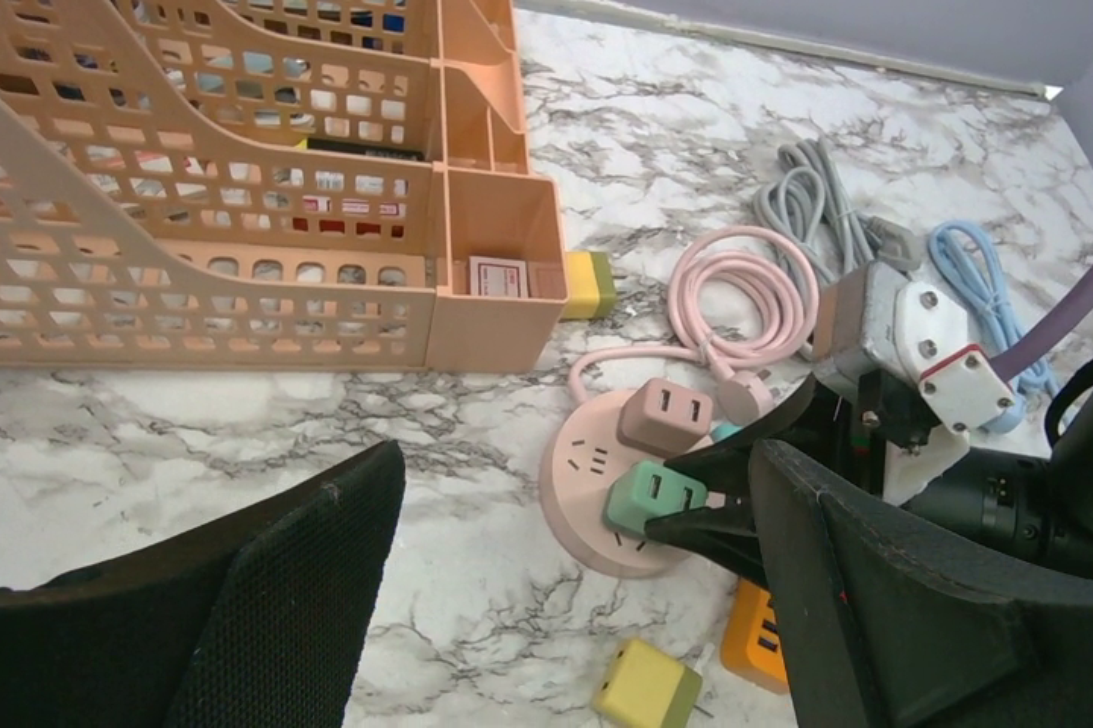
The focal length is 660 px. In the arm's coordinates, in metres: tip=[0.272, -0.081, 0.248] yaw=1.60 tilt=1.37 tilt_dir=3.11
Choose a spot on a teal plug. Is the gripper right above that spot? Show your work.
Teal plug: at (648, 493)
Spot straight below the gripper: (449, 607)
Gap right in the image ≈ 0.083 m
Gap up in the image ≈ 0.047 m
Image right, in the arm's axes = (cos(yaw), sin(yaw)) = (cos(1.60), sin(1.60)) = (-0.029, 1.000)
Image up, in the arm's axes = (-sin(yaw), cos(yaw)) = (-1.000, -0.029)
Move = gap right × image right + gap up × image up = 0.083 × (-0.029, 1.000) + 0.047 × (-1.000, -0.029) = (-0.049, 0.082) m
Goal = tip + move = (0.272, -0.081) + (-0.049, 0.082) = (0.223, 0.001) m
Distance to move = √((-0.049)² + 0.082²) = 0.096 m
Lined up (within 0.02 m)? 0.096 ≥ 0.02, so no
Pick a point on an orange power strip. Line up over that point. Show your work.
Orange power strip: at (752, 643)
Spot straight below the gripper: (449, 607)
Gap right in the image ≈ 0.163 m
Gap up in the image ≈ -0.017 m
Image right, in the arm's axes = (cos(yaw), sin(yaw)) = (cos(1.60), sin(1.60)) = (-0.029, 1.000)
Image up, in the arm's axes = (-sin(yaw), cos(yaw)) = (-1.000, -0.029)
Move = gap right × image right + gap up × image up = 0.163 × (-0.029, 1.000) + (-0.017) × (-1.000, -0.029) = (0.012, 0.163) m
Goal = tip + move = (0.272, -0.081) + (0.012, 0.163) = (0.284, 0.082) m
Distance to move = √(0.012² + 0.163²) = 0.163 m
Lined up to begin with (within 0.02 m)? 0.163 ≥ 0.02, so no
